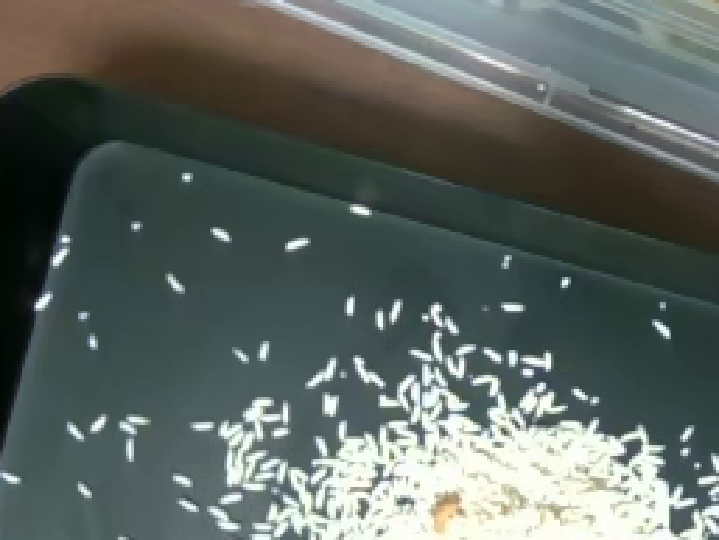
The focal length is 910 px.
> Now find how far pixel x=633, y=314 is from pixel x=26, y=174. Measure in cm. Use a full sentence.
The direct distance between pixel x=26, y=174 and pixel x=633, y=314 works out to 17.7 cm.
> Now find how far pixel x=281, y=365 is from pixel x=12, y=306. Measure in cm. Use a full sentence.
The direct distance between pixel x=12, y=306 and pixel x=281, y=365 works out to 8.0 cm.
> Now find how far pixel x=577, y=60 is from pixel x=174, y=379. Measure in cm. Use a full sentence.
The direct distance between pixel x=174, y=379 and pixel x=577, y=60 works out to 14.9 cm.
> Judge whether pixel x=250, y=225 lies more than 10 cm away from the camera. Return a boolean.
True
